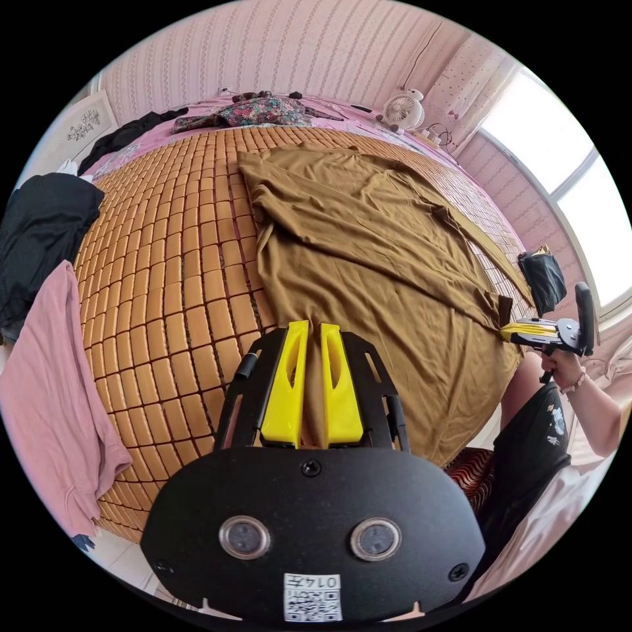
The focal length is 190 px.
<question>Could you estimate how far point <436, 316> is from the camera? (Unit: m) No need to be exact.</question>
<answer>around 0.24m</answer>
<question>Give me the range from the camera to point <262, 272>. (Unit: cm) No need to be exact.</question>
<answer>around 20cm</answer>
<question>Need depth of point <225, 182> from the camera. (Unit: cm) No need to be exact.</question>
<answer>around 24cm</answer>
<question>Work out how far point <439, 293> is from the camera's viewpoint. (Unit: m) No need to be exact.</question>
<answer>around 0.25m</answer>
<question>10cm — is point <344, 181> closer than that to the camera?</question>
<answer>no</answer>
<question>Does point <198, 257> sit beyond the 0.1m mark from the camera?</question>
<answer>yes</answer>
